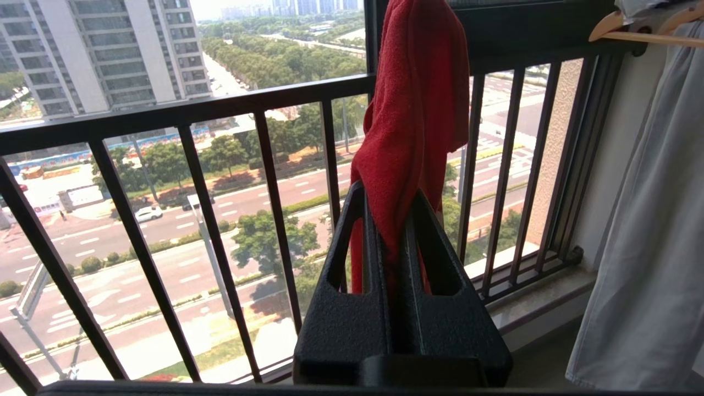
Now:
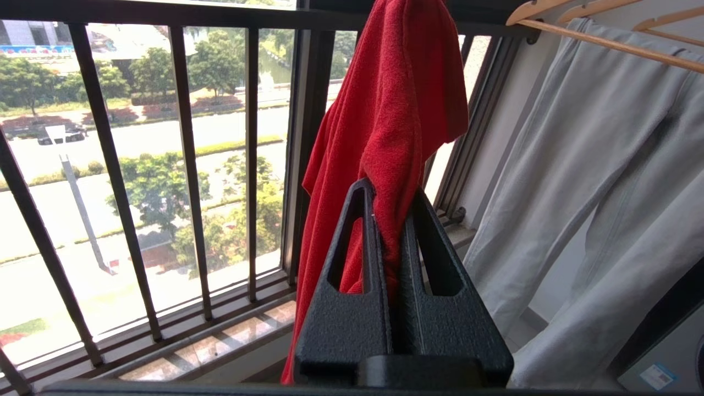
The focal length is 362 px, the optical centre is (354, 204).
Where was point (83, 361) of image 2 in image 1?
out of view
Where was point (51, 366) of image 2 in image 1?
out of view
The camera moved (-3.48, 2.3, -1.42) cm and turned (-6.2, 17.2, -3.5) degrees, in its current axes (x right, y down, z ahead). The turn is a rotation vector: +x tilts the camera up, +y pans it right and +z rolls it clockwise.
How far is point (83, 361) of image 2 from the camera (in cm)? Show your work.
In image 1: out of view, so can't triangulate
Estimated depth ≈ 88.9 cm
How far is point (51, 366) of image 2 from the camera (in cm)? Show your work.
In image 1: out of view, so can't triangulate
Estimated depth ≈ 85.4 cm
